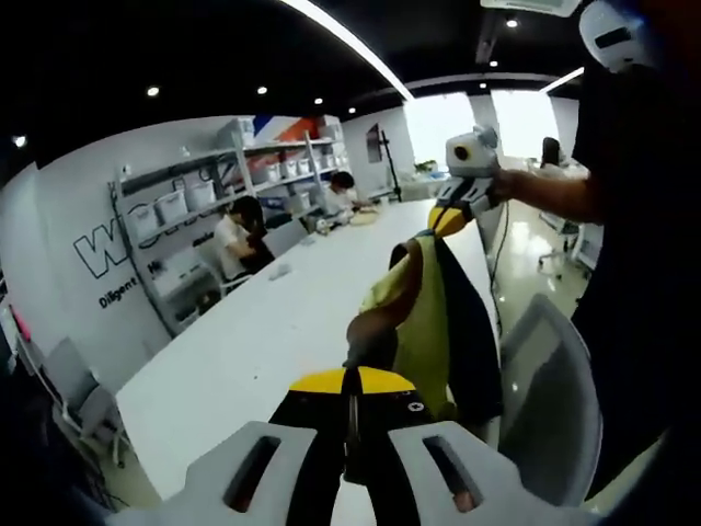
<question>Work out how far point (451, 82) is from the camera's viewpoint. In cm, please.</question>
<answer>371.3 cm.</answer>
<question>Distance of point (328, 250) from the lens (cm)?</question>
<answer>135.9 cm.</answer>
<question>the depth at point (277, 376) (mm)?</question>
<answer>535 mm.</answer>
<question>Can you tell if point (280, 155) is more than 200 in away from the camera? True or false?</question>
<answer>False.</answer>
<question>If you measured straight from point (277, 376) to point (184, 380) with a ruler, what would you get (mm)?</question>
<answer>371 mm.</answer>
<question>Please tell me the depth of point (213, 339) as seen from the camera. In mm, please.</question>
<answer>748 mm.</answer>
